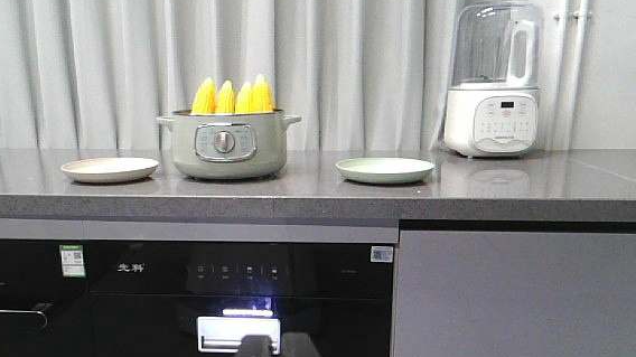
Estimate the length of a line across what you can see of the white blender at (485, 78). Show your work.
Real size ≈ 23.1 cm
Edges: (450, 77), (537, 80)
Size in the image = √((537 − 450)² + (80 − 77)²) = 87 px
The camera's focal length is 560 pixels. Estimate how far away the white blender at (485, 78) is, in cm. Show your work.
Distance = focal length × real size / size in the image = 560 × 23.1 / 87 = 148.7 cm
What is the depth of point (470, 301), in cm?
103.2
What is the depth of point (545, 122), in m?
1.523
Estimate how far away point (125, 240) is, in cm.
106.1
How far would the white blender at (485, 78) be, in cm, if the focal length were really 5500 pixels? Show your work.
Distance = focal length × real size / size in the image = 5500 × 23.1 / 87 = 1460.3 cm
